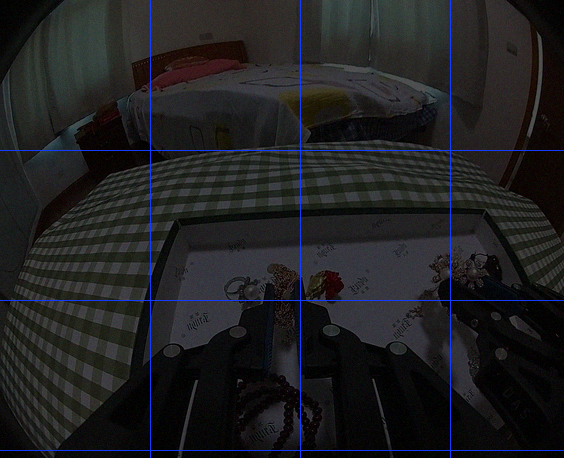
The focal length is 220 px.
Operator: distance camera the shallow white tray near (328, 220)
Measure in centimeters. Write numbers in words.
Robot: eighteen centimetres
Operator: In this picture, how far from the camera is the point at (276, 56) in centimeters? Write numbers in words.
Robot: one hundred seventy-two centimetres
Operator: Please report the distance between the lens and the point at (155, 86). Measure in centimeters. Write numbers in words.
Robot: one hundred twenty centimetres
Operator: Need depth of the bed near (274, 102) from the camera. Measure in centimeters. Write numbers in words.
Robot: thirty-seven centimetres
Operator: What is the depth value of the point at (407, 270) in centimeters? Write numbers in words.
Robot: seventeen centimetres
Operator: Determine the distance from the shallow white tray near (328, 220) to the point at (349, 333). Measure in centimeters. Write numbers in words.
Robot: eleven centimetres
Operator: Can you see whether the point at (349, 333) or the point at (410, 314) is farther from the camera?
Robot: the point at (410, 314)
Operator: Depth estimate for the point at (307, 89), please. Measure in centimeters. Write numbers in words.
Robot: forty-three centimetres
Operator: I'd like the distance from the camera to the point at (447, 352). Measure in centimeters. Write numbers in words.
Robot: eleven centimetres
